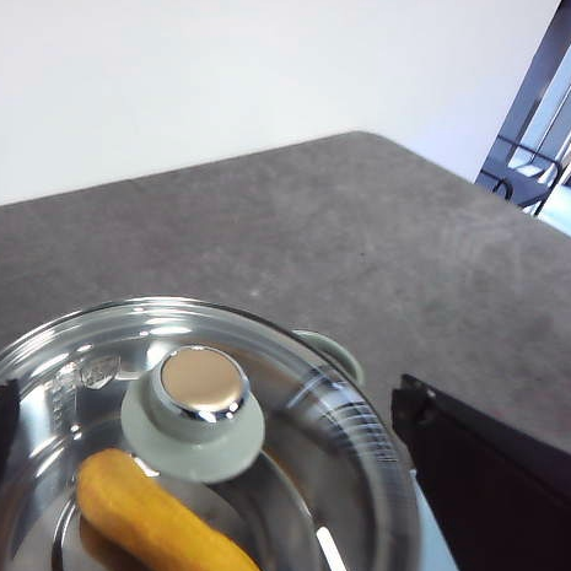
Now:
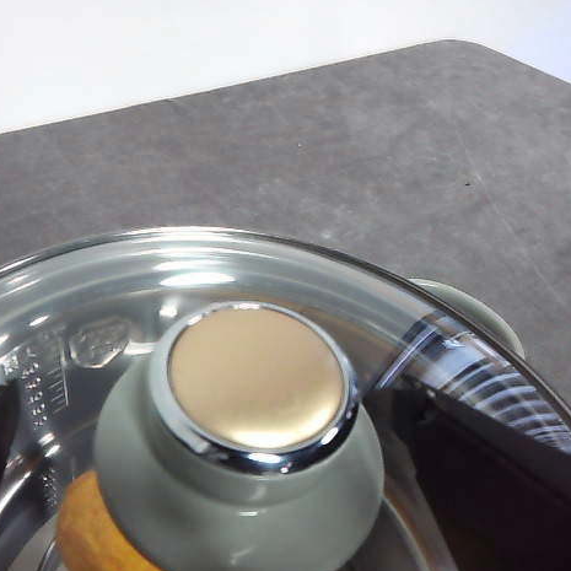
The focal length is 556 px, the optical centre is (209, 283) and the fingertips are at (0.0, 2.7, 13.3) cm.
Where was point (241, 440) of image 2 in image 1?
[195, 407]
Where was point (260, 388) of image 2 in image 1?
[204, 386]
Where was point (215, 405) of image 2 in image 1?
[183, 394]
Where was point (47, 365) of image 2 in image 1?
[67, 385]
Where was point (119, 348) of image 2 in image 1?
[111, 375]
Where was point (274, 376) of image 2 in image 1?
[210, 381]
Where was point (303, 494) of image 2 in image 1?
[222, 435]
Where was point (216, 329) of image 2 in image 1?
[183, 359]
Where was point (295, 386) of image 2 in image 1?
[219, 386]
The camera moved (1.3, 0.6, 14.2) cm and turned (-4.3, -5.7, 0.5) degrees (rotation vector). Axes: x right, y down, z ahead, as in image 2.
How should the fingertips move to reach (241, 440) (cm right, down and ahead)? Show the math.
Match in image 1: (195, 407)
Lens distortion: small
Without the rotation = (195, 407) rotated by (4.3, 5.7, -0.5) degrees = (251, 364)
Parallax in y = 364 - 440 = -76 px
Pixels from centre = 364 - 283 = 81 px
Depth = (focal length × move down - pixels from centre × move ahead) / parallax = (556 × 0.6 - 81 × 14.2) / (-76) = (333.6 - 1150.2) / (-76) = -816.6 / (-76) = 10.7 cm
Right of the camera = (x - centre x) × depth / focal length = (241 - 209) × 10.7 / 556 = 0.6 cm
Down from the camera = (y - centre y) × depth / focal length = (440 - 283) × 10.7 / 556 = 3.0 cm
Offset = (right, down, depth) - fingertips = (0.6, 3.0, 10.7) - (0.0, 2.7, 13.3) = (0.6, 0.3, -2.6) cm
Would the fingertips close on that exact spot? maybe
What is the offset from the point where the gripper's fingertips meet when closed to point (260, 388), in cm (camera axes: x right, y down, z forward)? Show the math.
Match in image 1: (204, 386)
Lens distortion: small
Without the rotation = (204, 386) rotated by (4.3, 5.7, -0.5) degrees = (260, 343)
Parallax in y = 343 - 388 = -45 px
Pixels from centre = 343 - 283 = 60 px
Depth = (focal length × move down - pixels from centre × move ahead) / parallax = (556 × 0.6 - 60 × 14.2) / (-45) = (333.6 - 852) / (-45) = -518.4 / (-45) = 11.5 cm
Right of the camera = (x - centre x) × depth / focal length = (260 - 209) × 11.5 / 556 = 1.1 cm
Down from the camera = (y - centre y) × depth / focal length = (388 - 283) × 11.5 / 556 = 2.2 cm
Offset = (right, down, depth) - fingertips = (1.1, 2.2, 11.5) - (0.0, 2.7, 13.3) = (1.1, -0.5, -1.8) cm
Would the fingertips close on that exact spot? maybe
